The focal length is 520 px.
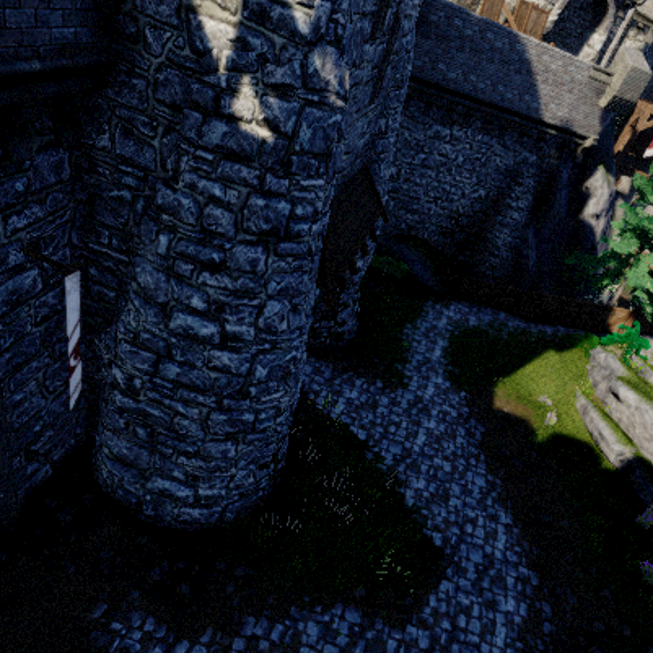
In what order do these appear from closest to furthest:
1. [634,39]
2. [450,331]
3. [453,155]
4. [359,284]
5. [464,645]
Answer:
[464,645] < [359,284] < [450,331] < [453,155] < [634,39]

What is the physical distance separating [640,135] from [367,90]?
40933 mm

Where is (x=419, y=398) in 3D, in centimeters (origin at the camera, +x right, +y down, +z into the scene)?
(327, 257, 1776)

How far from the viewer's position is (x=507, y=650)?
1082 centimetres

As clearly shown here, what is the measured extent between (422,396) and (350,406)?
2918 millimetres

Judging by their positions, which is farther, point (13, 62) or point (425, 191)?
point (425, 191)

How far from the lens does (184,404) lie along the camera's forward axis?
33.3 feet

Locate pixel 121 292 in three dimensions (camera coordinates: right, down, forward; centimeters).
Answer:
(-384, -56, 1037)

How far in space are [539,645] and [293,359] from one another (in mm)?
8932

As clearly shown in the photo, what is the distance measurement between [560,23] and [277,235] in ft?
96.0

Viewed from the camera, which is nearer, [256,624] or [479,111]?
[256,624]

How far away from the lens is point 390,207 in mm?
25476

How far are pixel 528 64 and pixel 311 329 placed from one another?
14.6m

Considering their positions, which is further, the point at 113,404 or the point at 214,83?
the point at 113,404

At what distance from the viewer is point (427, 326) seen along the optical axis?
22361 millimetres

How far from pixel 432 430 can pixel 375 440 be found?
2190 millimetres

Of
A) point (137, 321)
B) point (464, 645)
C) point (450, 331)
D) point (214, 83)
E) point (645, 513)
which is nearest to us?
point (214, 83)

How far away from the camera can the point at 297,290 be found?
9.58 m

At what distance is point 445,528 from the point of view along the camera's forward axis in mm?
13327

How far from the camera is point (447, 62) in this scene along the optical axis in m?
21.8

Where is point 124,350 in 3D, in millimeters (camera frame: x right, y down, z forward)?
(-3719, 529, 10032)

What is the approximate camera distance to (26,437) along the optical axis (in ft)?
34.2

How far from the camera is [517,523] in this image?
14.1 metres
